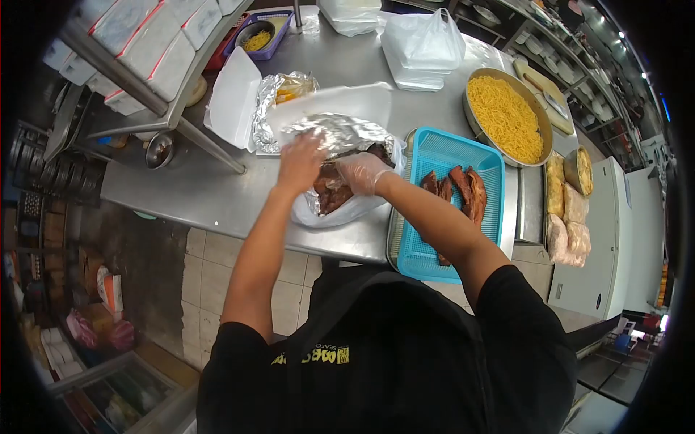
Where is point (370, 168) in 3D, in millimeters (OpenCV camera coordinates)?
(58, -113, 457)

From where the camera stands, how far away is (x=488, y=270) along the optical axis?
0.254 metres

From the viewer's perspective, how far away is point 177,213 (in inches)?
23.77

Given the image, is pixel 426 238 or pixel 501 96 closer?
pixel 426 238

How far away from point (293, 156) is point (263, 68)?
0.532 metres

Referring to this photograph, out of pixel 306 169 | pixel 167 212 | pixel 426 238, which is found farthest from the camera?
pixel 167 212

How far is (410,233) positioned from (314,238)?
0.267 metres

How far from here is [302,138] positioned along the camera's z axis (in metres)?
0.514

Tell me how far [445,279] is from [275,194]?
0.448 meters

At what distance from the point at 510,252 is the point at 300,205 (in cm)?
71.2

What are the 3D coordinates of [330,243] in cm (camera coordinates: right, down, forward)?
(-3.3, 6.0, 62.6)

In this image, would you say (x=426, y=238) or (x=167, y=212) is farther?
(x=167, y=212)

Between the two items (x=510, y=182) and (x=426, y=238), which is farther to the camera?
(x=510, y=182)

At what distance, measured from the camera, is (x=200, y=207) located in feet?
2.008

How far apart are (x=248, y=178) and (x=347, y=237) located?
1.137ft

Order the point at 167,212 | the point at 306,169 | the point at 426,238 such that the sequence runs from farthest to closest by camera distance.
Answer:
the point at 167,212 > the point at 306,169 > the point at 426,238

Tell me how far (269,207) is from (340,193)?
201 millimetres

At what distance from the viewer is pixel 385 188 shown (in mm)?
422

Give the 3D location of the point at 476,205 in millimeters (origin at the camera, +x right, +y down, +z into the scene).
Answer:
(399, -51, 577)

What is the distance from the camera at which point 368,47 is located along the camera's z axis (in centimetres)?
67.0

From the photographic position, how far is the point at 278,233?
0.410 m

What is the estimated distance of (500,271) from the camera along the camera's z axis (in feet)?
0.803

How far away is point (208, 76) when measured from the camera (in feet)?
2.030
